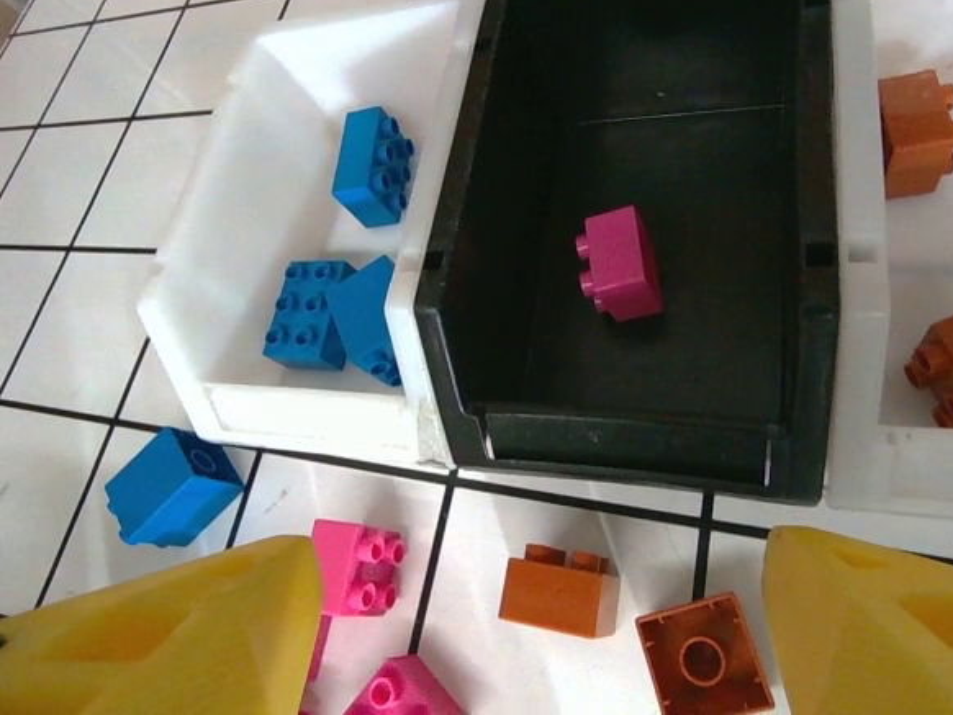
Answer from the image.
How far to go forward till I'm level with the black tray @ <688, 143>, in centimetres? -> 21.8
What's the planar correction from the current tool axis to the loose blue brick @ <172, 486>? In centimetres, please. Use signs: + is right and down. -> (-14.9, 10.5)
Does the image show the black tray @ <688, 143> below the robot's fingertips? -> no
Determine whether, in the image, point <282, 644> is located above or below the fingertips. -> below
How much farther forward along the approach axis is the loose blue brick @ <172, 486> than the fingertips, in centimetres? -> 14.1
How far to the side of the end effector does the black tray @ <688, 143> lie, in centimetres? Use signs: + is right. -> 6.8
